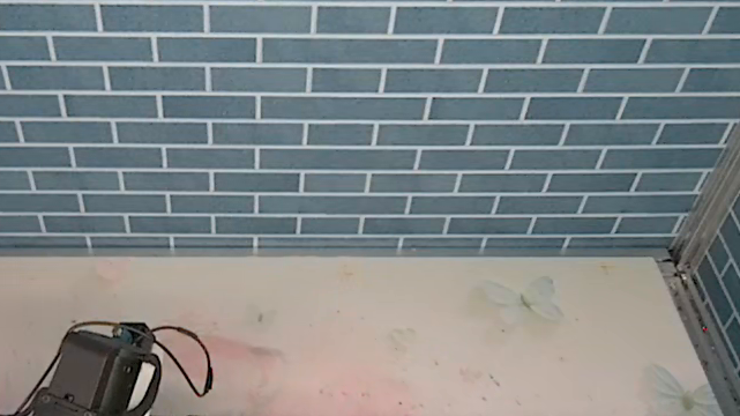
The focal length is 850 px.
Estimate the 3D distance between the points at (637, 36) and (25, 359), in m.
0.86
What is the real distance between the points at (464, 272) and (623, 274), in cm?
22.6
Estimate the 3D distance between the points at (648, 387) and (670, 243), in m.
0.30
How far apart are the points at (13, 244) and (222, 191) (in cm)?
33.3
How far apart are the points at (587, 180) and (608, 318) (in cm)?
19.3
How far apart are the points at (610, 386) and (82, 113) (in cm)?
76.5
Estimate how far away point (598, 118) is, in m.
1.09
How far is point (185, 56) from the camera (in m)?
1.02
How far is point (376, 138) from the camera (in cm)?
111.6
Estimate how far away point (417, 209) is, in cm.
121.7
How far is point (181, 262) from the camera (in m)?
1.25
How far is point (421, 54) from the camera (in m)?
1.03
